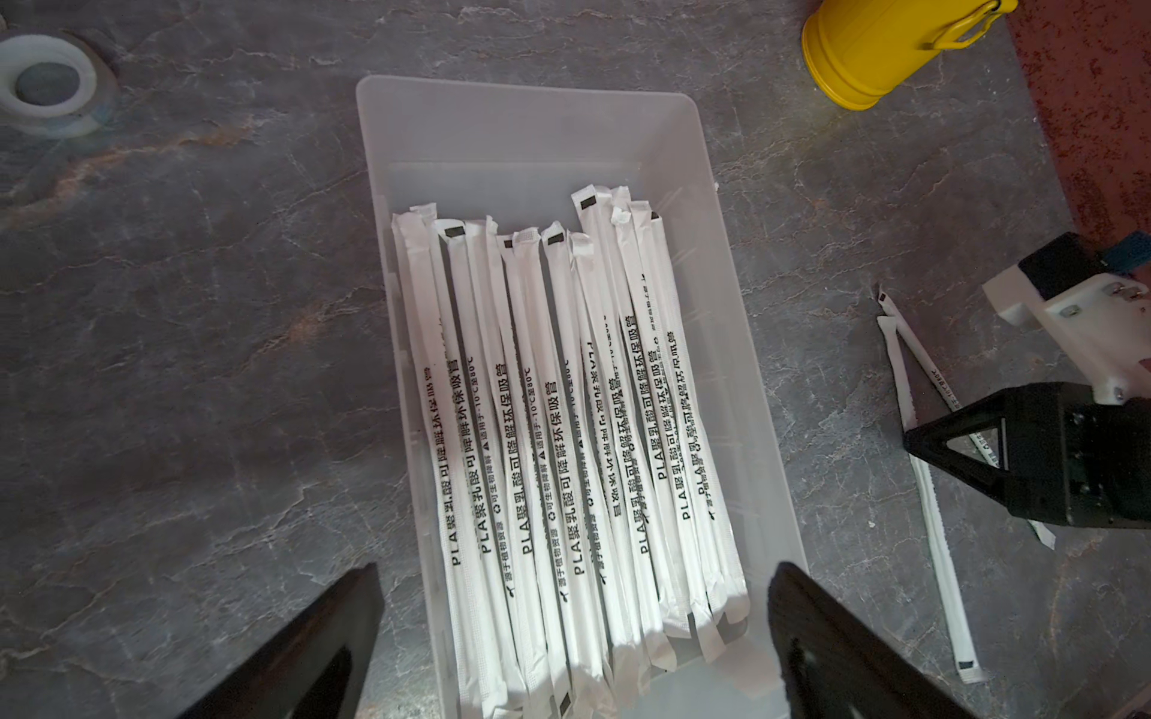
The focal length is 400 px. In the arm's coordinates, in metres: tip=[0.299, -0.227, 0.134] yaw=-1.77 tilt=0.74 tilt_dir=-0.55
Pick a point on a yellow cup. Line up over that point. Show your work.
Yellow cup: pixel (869, 41)
Going straight down, the gripper lands at: (502, 514)
Offset right in the picture ≈ 0.263 m
Offset up in the picture ≈ 0.316 m
Picture right, in the arm's axes = (cos(yaw), sin(yaw)) = (cos(-1.77), sin(-1.77)) = (-0.198, -0.980)
Picture up, in the arm's axes = (-sin(yaw), cos(yaw)) = (0.980, -0.198)
Move = offset right × picture right + offset up × picture up = 0.263 × (-0.198, -0.980) + 0.316 × (0.980, -0.198) = (0.258, -0.320) m
Target = tip + move = (0.299, -0.227) + (0.258, -0.320) = (0.557, -0.547) m
Length of the move = √(0.258² + (-0.320)²) = 0.411 m
Lined up before the move (within 0.02 m)? 0.411 ≥ 0.02, so no
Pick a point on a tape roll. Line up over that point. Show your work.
Tape roll: pixel (98, 96)
Going straight down, the gripper lands at: (502, 514)
Offset right in the picture ≈ -0.194 m
Offset up in the picture ≈ 0.179 m
Picture right, in the arm's axes = (cos(yaw), sin(yaw)) = (cos(-1.77), sin(-1.77)) = (-0.198, -0.980)
Picture up, in the arm's axes = (-sin(yaw), cos(yaw)) = (0.980, -0.198)
Move = offset right × picture right + offset up × picture up = -0.194 × (-0.198, -0.980) + 0.179 × (0.980, -0.198) = (0.214, 0.155) m
Target = tip + move = (0.299, -0.227) + (0.214, 0.155) = (0.513, -0.072) m
Length of the move = √(0.214² + 0.155²) = 0.264 m
Lined up before the move (within 0.02 m)? 0.264 ≥ 0.02, so no
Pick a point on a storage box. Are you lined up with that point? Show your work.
Storage box: pixel (493, 151)
Going straight down, the gripper lands at: (502, 514)
Offset right in the picture ≈ -0.013 m
Offset up in the picture ≈ 0.188 m
Picture right, in the arm's axes = (cos(yaw), sin(yaw)) = (cos(-1.77), sin(-1.77)) = (-0.198, -0.980)
Picture up, in the arm's axes = (-sin(yaw), cos(yaw)) = (0.980, -0.198)
Move = offset right × picture right + offset up × picture up = -0.013 × (-0.198, -0.980) + 0.188 × (0.980, -0.198) = (0.187, -0.024) m
Target = tip + move = (0.299, -0.227) + (0.187, -0.024) = (0.486, -0.251) m
Length of the move = √(0.187² + (-0.024)²) = 0.189 m
Lined up (within 0.02 m)? 0.189 ≥ 0.02, so no
